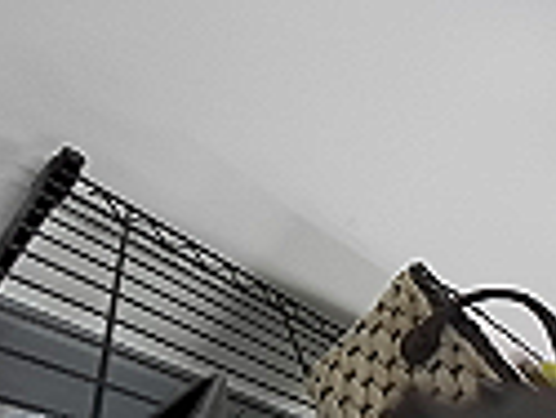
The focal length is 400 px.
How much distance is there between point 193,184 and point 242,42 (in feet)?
0.605

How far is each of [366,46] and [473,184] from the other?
29.1cm

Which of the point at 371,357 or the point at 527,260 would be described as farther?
the point at 527,260

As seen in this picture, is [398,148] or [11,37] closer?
[11,37]

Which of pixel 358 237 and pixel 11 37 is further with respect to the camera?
pixel 358 237

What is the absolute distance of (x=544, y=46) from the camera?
557 millimetres

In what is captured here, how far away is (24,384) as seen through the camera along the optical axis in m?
0.518

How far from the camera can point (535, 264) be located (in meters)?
0.740

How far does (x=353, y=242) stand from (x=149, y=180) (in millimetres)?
322

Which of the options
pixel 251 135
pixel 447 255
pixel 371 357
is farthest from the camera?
pixel 447 255

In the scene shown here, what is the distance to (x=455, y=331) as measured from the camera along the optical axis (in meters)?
0.344

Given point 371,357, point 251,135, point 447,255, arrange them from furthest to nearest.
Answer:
point 447,255, point 251,135, point 371,357

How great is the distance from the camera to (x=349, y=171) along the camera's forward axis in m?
0.571

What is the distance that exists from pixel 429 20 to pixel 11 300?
63.9 cm

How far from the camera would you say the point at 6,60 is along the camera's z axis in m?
0.404

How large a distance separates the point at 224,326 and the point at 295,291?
0.416ft

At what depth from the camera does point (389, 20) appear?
48.9 cm

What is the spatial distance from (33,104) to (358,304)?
557 mm

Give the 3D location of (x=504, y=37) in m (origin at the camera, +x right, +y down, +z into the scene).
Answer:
(0.302, -0.228, 0.537)

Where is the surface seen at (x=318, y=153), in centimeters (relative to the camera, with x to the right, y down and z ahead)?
(5.4, -7.6, 54.7)

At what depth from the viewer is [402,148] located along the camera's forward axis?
1.891 ft

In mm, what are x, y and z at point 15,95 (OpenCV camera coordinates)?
(-278, -120, 422)

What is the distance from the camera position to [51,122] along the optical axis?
443 millimetres
